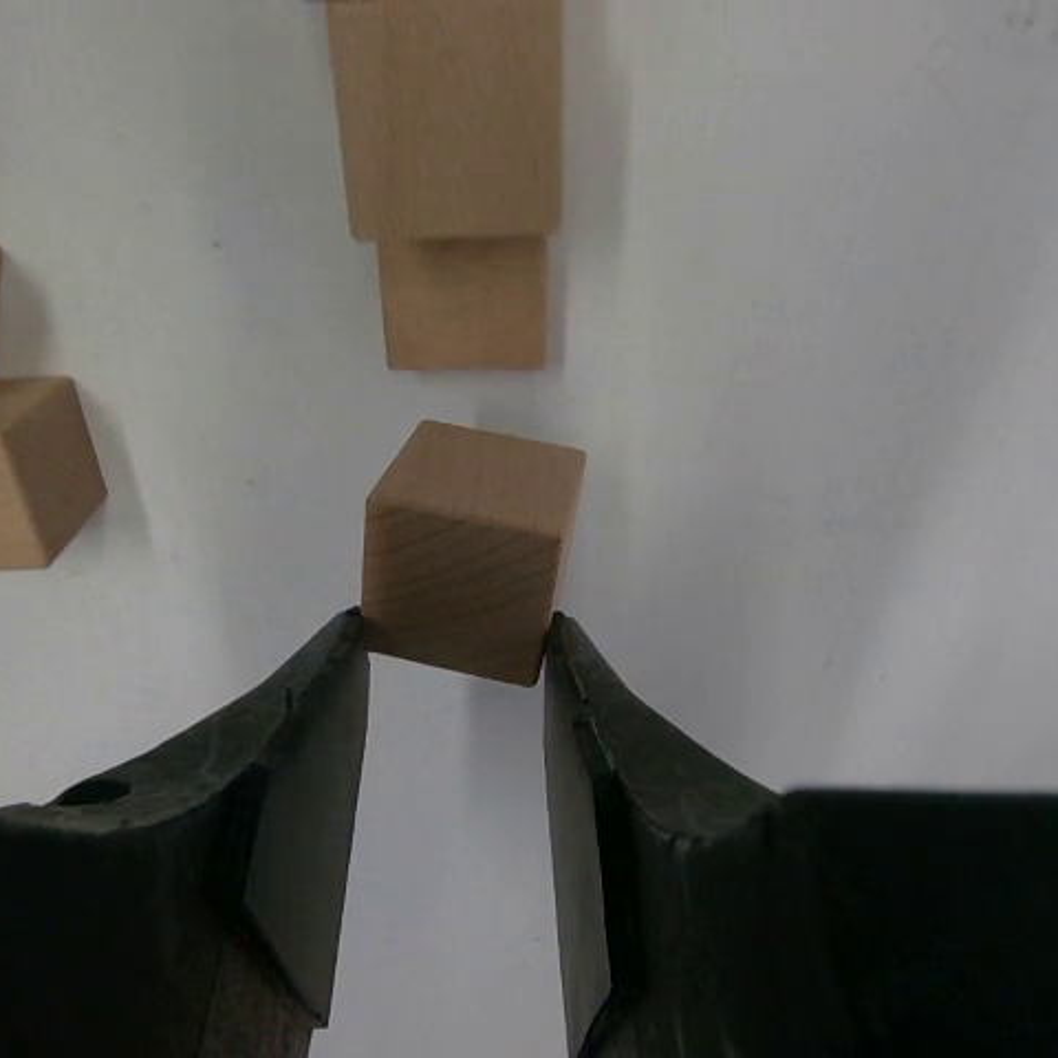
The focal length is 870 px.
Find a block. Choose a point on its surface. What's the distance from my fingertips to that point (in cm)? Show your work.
Where the fingertips would meet: at (456, 632), depth ≈ 14.9 cm
Block: at (470, 552), depth ≈ 13.1 cm
Ahead = object depth − fingertip depth = 13.1 − 14.9 = -1.8 cm
Right of the fingertips ≈ 0.3 cm
Down from the fingertips ≈ -1.4 cm
Total distance = √(ahead² + right² + down²) = √((-1.8)² + 0.3² + (-1.4)²) = 2.3 cm
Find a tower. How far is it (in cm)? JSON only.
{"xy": [444, 133], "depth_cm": 11.3}
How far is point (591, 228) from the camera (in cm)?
16.1
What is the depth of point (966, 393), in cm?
17.6
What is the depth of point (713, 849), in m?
0.04
